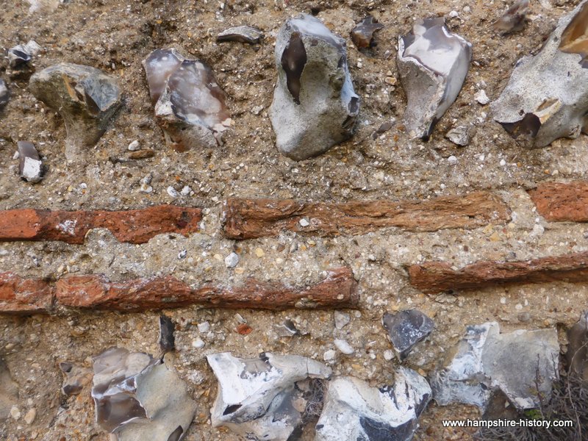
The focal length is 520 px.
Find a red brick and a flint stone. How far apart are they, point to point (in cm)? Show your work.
Red brick: at (206, 294), depth ≈ 64.5 cm
Flint stone: at (312, 90), depth ≈ 64.0 cm
Offset across the image ≈ 28.1 cm
Depth offset = 64.5 - 64.0 = 0.5 cm
Distance = √(offset across the image² + depth offset²) = √(28.1² + 0.5²) = 28.1 cm
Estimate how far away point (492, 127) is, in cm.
67.7
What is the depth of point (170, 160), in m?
0.705
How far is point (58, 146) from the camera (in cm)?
72.2
